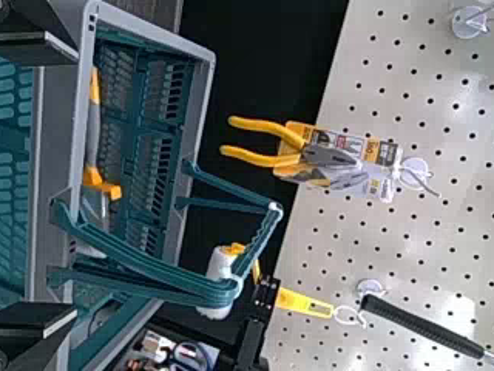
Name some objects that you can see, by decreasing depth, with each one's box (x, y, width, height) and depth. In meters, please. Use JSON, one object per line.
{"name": "white suction hook", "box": [357, 278, 30, 20], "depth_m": 0.470}
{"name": "white suction hook", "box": [398, 158, 44, 40], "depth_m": 0.424}
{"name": "yellow handled tool", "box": [224, 243, 111, 75], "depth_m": 0.406}
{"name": "yellow handled pliers", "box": [221, 116, 139, 51], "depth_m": 0.385}
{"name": "yellow handled tool", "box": [83, 68, 39, 133], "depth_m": 0.351}

